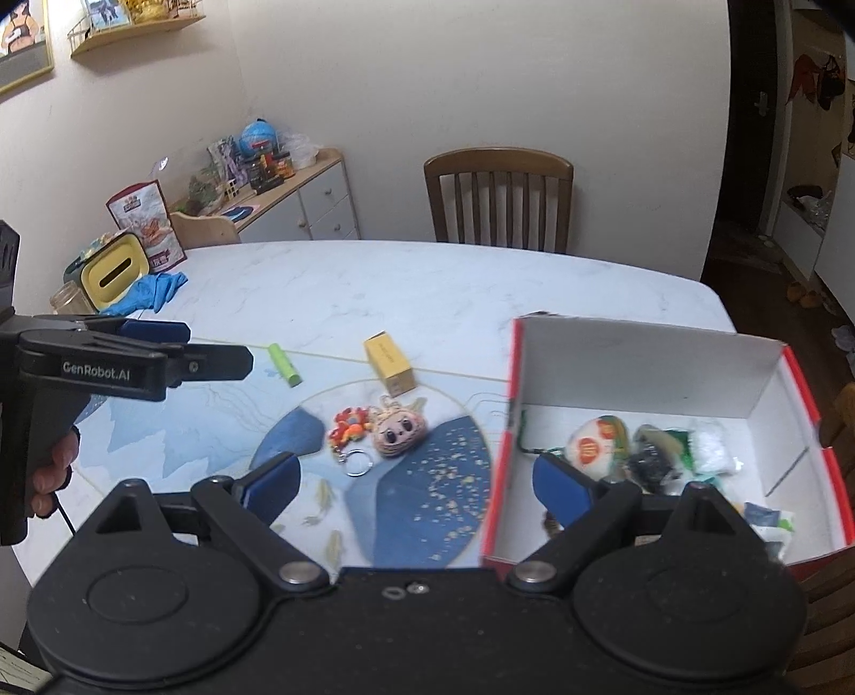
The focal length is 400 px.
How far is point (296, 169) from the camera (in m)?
1.171
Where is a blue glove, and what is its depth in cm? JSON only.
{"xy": [155, 291], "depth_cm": 67.6}
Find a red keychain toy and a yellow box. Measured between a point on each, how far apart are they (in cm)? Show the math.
Red keychain toy: pixel (350, 424), depth ~ 39.4 cm
Yellow box: pixel (389, 362), depth ~ 42.4 cm
Offset in the image plane ~ 7.3 cm
Depth offset = 42.4 - 39.4 = 3.0 cm
Distance = sqrt(offset in the image plane**2 + depth offset**2) = sqrt(7.3**2 + 3.0**2) = 7.9 cm
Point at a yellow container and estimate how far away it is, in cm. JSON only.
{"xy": [111, 275], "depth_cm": 67.9}
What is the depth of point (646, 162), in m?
0.961
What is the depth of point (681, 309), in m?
0.473
